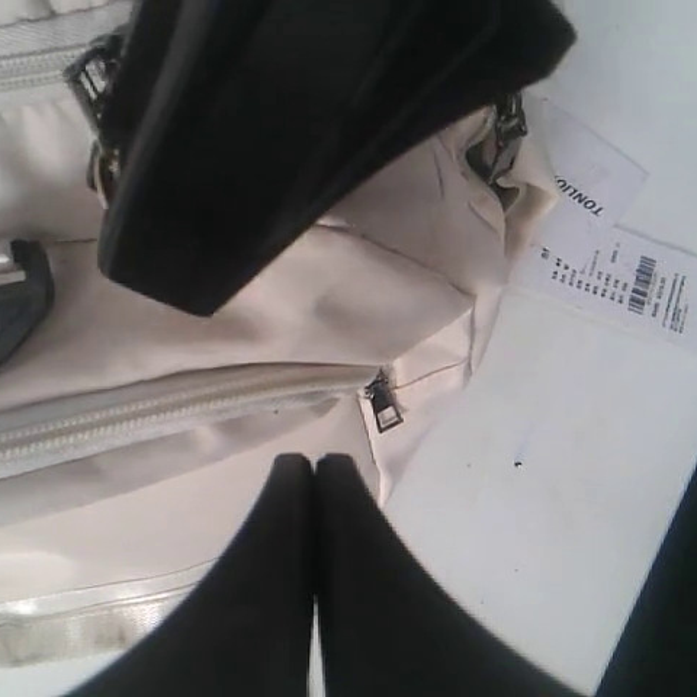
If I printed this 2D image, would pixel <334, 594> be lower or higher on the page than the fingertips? lower
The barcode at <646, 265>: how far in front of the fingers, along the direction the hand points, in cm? 25
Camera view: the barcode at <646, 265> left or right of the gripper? right
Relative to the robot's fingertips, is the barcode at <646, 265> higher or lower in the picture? higher
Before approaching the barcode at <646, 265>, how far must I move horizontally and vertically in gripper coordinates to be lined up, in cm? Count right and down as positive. [17, 3]
